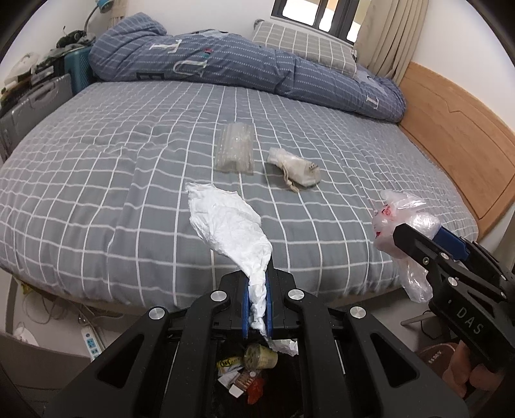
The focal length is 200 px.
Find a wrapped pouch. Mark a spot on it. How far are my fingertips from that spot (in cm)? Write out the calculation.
Where the fingertips would meet: at (255, 262), depth ~ 13.1 cm
Wrapped pouch: at (294, 167), depth ~ 32.3 cm
Ahead = object depth - fingertip depth = 32.3 - 13.1 = 19.2 cm
Right of the fingertips ~ 6.6 cm
Down from the fingertips ~ -10.8 cm
Straight-line distance = sqrt(ahead**2 + right**2 + down**2) = sqrt(19.2**2 + 6.6**2 + (-10.8)**2) = 23.0 cm
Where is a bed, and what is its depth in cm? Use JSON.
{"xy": [97, 161], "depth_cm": 27.4}
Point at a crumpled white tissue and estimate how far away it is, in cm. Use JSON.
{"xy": [229, 222], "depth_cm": 11.5}
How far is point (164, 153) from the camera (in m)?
0.322
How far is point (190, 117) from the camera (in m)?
0.453
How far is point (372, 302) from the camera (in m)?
0.753
